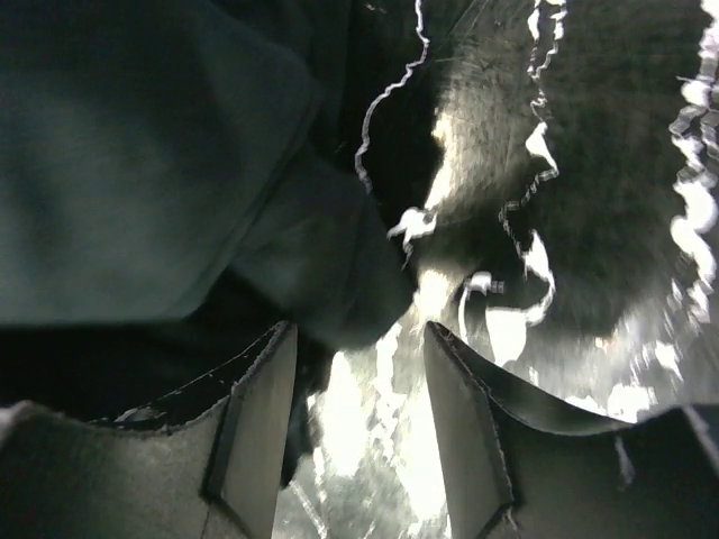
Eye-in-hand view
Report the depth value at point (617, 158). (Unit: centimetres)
11.1 centimetres.

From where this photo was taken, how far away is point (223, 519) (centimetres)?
7.4 centimetres.

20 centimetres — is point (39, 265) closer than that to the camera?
Yes.

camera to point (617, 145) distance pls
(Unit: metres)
0.110 metres.

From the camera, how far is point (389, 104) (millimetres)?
135 millimetres.

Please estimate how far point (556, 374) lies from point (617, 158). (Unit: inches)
2.8 inches.

